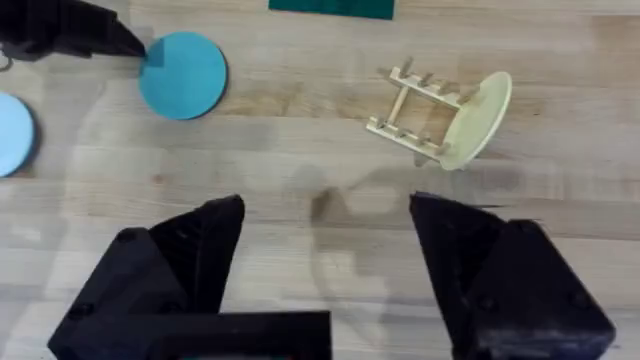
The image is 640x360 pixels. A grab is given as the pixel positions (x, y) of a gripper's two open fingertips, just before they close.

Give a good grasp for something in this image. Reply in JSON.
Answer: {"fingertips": [[396, 149], [410, 124]]}

